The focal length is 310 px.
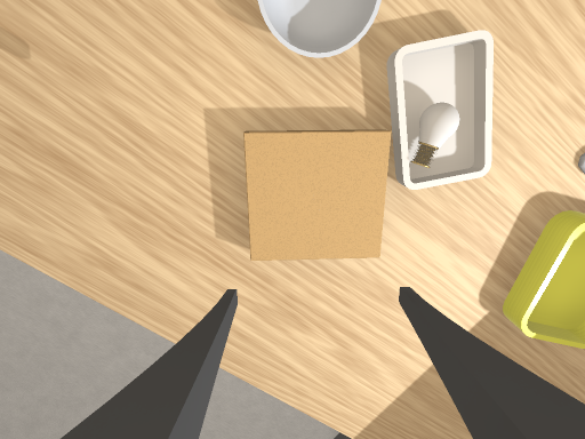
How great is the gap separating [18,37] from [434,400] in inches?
20.45

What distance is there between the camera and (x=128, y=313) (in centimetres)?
31.0

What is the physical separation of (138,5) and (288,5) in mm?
109

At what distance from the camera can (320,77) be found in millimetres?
248

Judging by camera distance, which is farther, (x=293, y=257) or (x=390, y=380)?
(x=390, y=380)

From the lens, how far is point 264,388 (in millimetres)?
346

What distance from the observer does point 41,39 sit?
233mm

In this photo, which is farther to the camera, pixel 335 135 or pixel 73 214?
pixel 73 214

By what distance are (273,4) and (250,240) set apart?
0.177m

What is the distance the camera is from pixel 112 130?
25.5cm

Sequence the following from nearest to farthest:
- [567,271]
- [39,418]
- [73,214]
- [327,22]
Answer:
[327,22]
[73,214]
[567,271]
[39,418]

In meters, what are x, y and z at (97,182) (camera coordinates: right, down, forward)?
(-0.167, -0.032, 0.268)

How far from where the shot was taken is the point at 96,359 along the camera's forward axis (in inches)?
49.63

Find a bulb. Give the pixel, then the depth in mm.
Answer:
[434,130], 237 mm

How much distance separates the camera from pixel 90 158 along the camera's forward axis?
0.261m

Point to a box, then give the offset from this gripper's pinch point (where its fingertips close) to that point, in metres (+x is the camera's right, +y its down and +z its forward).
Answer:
(315, 193), offset (0.007, -0.057, 0.103)

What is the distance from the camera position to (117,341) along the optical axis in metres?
1.237

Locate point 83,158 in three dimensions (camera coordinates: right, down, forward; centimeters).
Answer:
(-17.4, -5.1, 26.1)

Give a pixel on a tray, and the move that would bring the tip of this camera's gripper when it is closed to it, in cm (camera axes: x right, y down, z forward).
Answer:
(442,82), offset (10.8, -14.6, 9.8)

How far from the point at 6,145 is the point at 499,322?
0.489 meters
